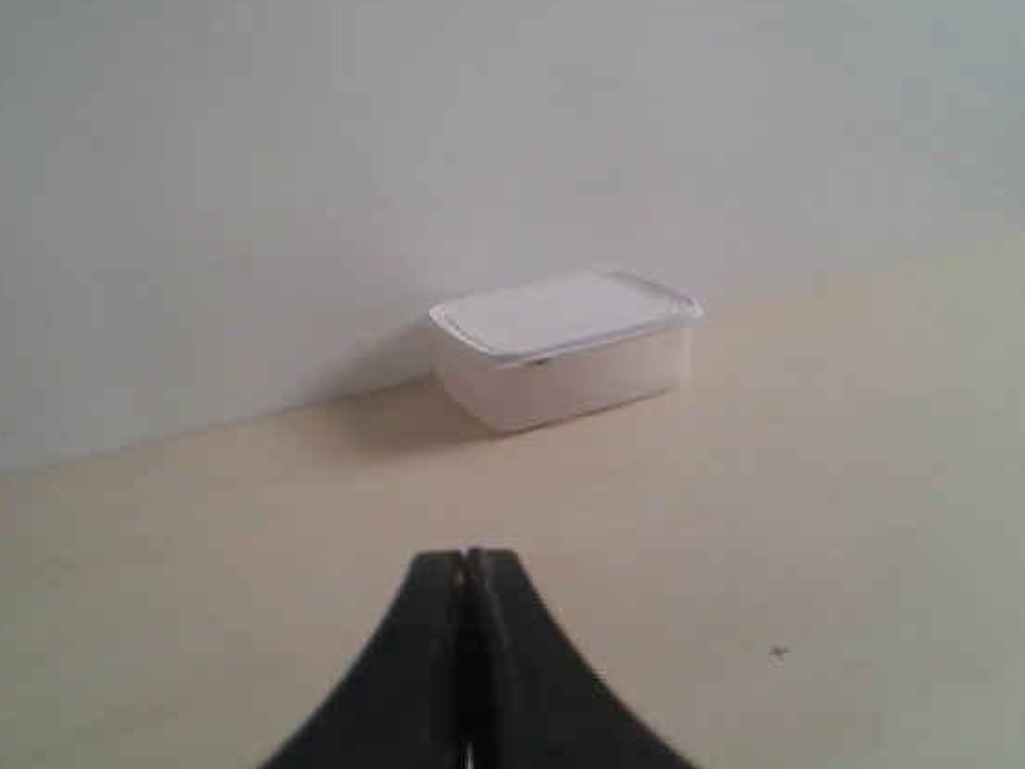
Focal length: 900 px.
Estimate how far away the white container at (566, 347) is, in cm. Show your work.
True span ~ 19.6 cm
Opposite edges: (438, 376), (697, 318)
Apparent span = sqrt((697 - 438)**2 + (376 - 318)**2) = 265 px
Depth = focal length * true span / apparent span = 900 * 19.6 / 265 = 66.6 cm
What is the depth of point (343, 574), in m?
0.50
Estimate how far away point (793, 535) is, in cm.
50.2
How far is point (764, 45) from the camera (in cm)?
73.9
